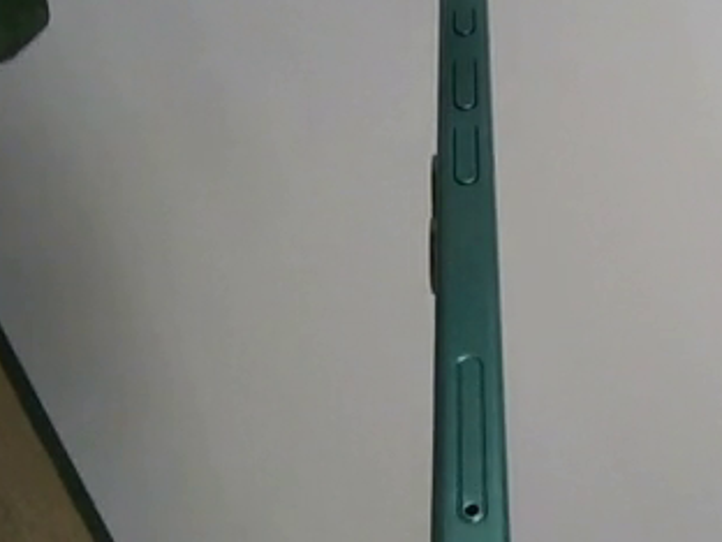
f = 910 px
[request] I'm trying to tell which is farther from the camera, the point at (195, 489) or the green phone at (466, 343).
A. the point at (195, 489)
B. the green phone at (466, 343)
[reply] A.
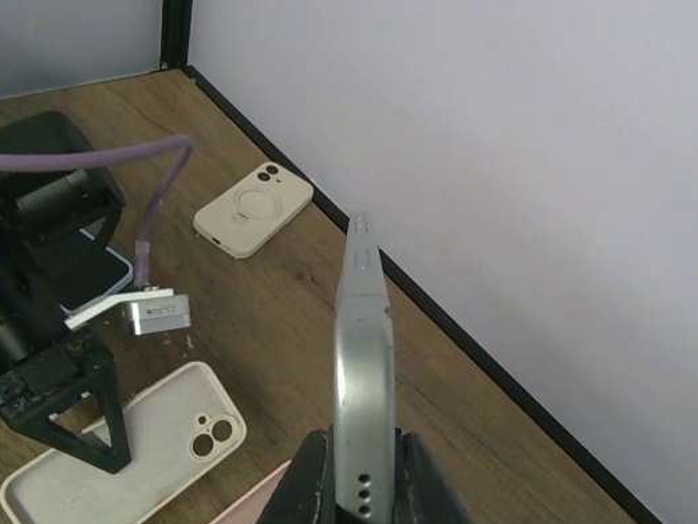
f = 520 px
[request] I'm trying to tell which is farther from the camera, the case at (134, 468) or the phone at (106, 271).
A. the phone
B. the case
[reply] A.
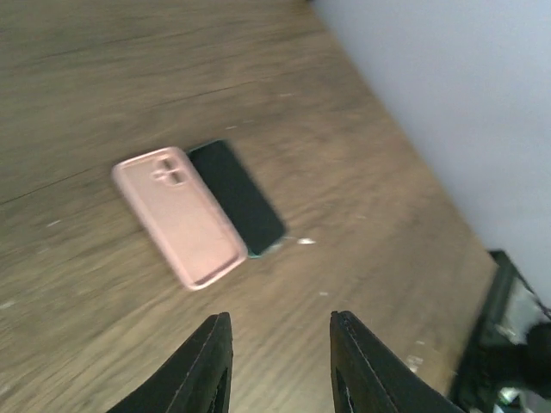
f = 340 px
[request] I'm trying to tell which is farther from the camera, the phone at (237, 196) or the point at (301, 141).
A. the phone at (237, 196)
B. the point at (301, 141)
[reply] B.
